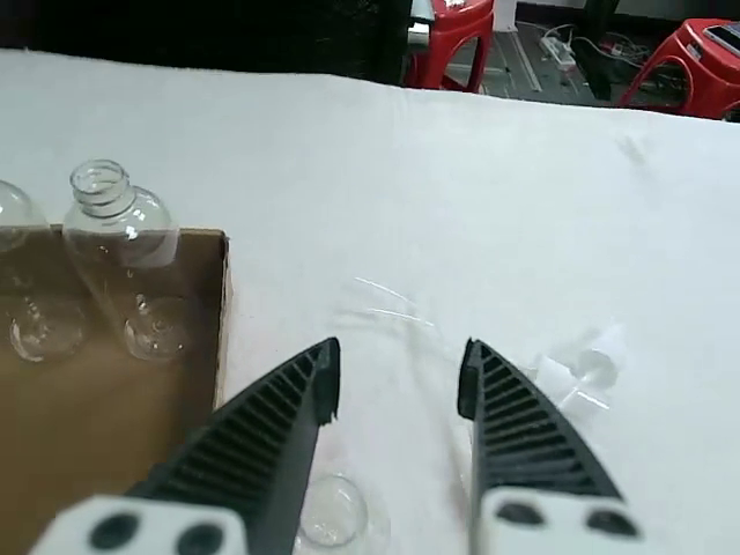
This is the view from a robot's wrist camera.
<question>Which is closer to where the photo was taken from, the surface at (96,121) or the surface at (563,23)?</question>
<answer>The surface at (96,121) is closer to the camera.</answer>
<question>Which is closer to where the photo was taken from, the surface at (619,36) or the surface at (555,479)?</question>
<answer>The surface at (555,479) is closer to the camera.</answer>
<question>Which is closer to where the photo was taken from, the surface at (111,422) or the surface at (97,76)?</question>
<answer>The surface at (111,422) is closer to the camera.</answer>
